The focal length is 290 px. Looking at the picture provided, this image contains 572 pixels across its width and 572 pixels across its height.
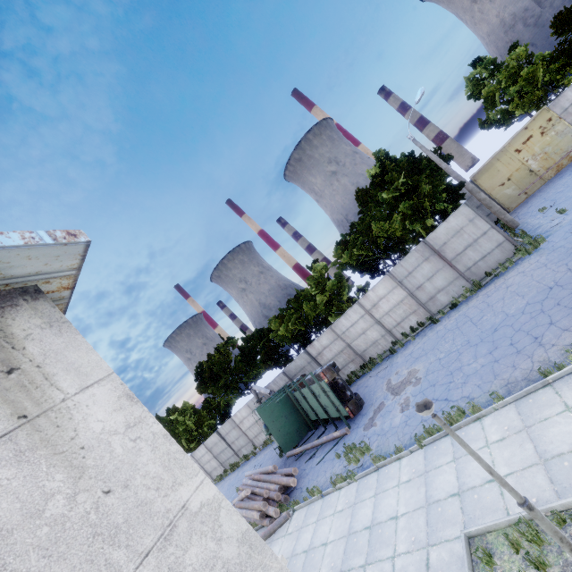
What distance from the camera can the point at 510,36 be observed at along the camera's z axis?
68250 millimetres

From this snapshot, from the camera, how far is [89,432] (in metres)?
2.46

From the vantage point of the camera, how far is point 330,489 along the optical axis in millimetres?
11320

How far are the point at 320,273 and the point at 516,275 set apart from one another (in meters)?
11.4

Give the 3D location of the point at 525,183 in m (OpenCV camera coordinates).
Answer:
(17.25, -7.36, 20.56)

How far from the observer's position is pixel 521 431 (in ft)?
22.8

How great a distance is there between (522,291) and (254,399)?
20.8 metres

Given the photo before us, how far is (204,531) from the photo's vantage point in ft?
8.08

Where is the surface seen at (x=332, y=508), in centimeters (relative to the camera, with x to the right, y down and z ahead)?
(170, 819, 1055)

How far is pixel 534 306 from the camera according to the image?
10.3 m

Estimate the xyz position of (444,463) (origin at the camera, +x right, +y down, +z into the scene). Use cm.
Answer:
(445, 498, 802)

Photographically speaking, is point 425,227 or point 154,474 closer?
point 154,474

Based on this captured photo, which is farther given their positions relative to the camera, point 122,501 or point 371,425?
point 371,425

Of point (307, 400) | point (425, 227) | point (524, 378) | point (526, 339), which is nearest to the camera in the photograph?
point (524, 378)

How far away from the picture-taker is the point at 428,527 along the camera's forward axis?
6.91 metres

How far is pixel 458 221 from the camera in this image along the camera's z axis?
15.5 m

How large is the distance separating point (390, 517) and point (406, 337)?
1127 centimetres

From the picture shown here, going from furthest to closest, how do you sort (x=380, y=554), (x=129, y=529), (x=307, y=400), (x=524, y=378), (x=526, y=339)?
(x=307, y=400) > (x=526, y=339) > (x=524, y=378) > (x=380, y=554) > (x=129, y=529)

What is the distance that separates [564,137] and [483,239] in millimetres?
11630

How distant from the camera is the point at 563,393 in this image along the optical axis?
6828mm

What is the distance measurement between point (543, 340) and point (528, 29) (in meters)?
94.8

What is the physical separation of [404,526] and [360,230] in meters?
19.3
